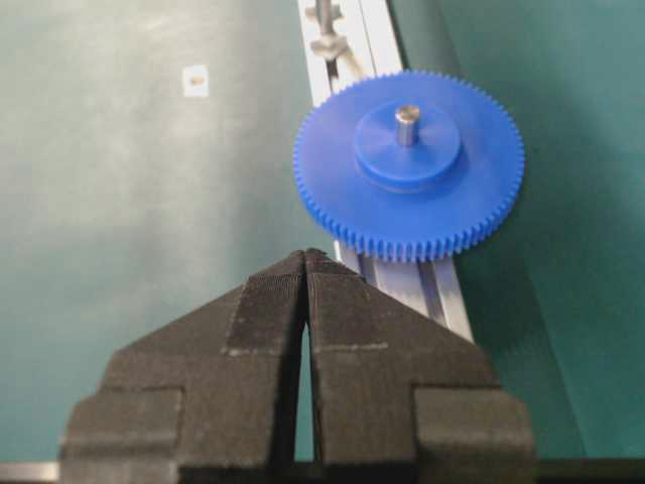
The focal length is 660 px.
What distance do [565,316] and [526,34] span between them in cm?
21.4

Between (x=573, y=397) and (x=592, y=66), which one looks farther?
(x=592, y=66)

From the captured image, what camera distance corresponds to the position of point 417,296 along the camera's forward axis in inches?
13.22

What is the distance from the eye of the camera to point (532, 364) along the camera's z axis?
1.074 ft

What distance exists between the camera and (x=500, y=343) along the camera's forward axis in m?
0.335

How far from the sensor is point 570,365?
1.067 feet

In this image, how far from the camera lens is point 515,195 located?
322mm

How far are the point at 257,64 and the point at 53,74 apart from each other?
152 millimetres

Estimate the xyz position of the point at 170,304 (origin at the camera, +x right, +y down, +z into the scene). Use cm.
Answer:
(-8.3, 2.9, 36.8)

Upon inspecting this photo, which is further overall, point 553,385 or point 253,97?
point 253,97

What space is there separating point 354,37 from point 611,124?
171 millimetres

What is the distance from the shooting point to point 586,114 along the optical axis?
40.8 cm

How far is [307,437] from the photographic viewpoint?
1.005 feet

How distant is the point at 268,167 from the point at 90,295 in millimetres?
132

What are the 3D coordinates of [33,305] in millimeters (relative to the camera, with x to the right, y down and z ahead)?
(-164, 31, 377)

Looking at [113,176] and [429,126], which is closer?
[429,126]

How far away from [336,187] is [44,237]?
0.191 metres

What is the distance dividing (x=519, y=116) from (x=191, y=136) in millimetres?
211

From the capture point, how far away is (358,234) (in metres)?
0.316

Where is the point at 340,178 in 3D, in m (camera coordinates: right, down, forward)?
(0.011, -0.037, 0.336)

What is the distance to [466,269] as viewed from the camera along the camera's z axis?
0.359m
